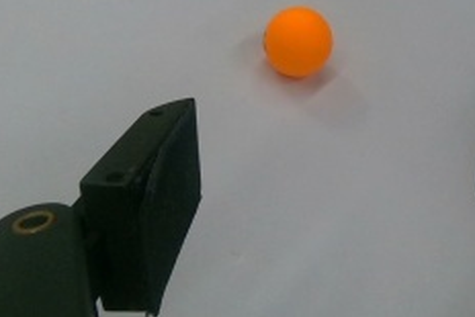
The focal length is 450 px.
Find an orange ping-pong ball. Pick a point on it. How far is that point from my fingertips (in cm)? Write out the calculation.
Where the fingertips would meet: pixel (334, 132), depth ≈ 11.2 cm
Orange ping-pong ball: pixel (299, 39), depth ≈ 24.5 cm
Ahead = object depth - fingertip depth = 24.5 - 11.2 = 13.3 cm
Right of the fingertips ≈ -0.7 cm
Down from the fingertips ≈ -4.9 cm
Total distance = √(ahead² + right² + down²) = √(13.3² + (-0.7)² + (-4.9)²) = 14.2 cm
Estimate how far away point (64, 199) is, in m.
0.204
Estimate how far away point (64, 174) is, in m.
0.212
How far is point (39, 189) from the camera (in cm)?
20.7
